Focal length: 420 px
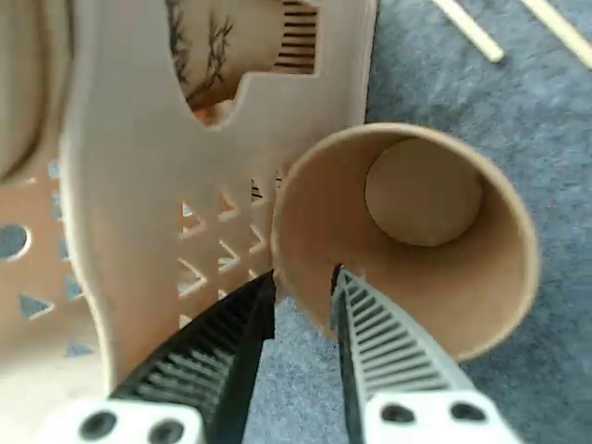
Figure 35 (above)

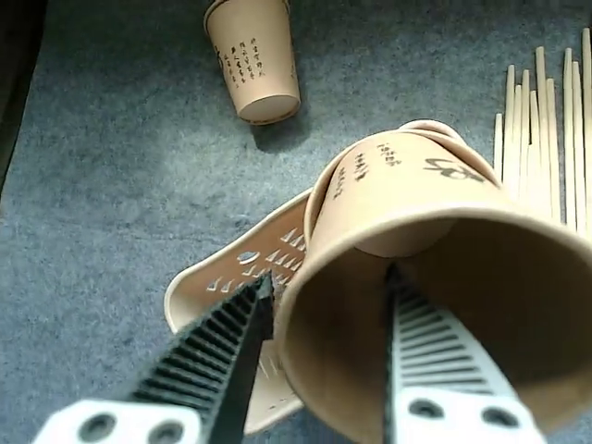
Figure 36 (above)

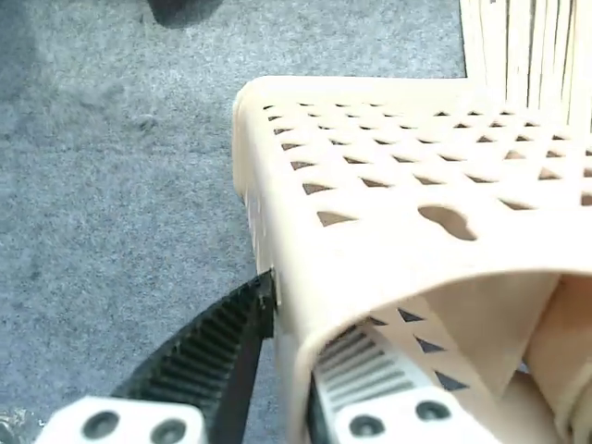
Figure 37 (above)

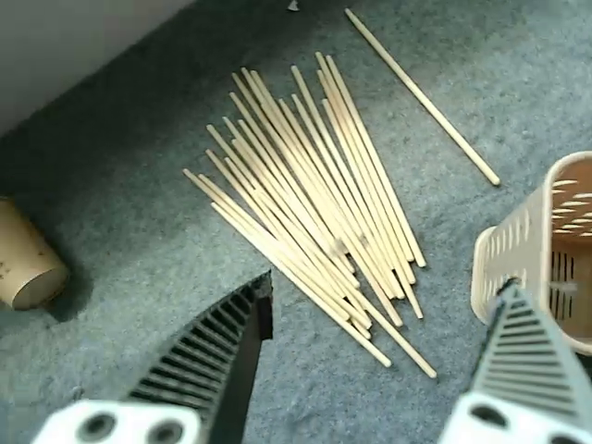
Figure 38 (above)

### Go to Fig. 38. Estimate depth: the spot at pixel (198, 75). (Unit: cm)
39.9

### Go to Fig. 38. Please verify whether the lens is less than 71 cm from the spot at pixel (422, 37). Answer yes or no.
yes

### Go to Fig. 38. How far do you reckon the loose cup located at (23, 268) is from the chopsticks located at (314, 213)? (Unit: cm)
24.7

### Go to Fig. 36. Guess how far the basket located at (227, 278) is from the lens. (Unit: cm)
21.7

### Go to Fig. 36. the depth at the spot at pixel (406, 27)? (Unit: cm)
35.8

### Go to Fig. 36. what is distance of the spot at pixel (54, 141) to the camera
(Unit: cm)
44.1

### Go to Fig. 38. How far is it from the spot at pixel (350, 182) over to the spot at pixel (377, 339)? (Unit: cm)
12.7

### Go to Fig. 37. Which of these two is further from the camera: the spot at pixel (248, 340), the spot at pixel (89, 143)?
spot at pixel (89, 143)

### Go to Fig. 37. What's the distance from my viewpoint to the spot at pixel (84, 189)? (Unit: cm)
30.5

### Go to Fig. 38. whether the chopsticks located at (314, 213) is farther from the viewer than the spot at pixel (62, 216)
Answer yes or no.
no

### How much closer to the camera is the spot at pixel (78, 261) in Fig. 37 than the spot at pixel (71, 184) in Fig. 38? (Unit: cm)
10.3

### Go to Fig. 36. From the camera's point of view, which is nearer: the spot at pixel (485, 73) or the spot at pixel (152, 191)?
spot at pixel (485, 73)

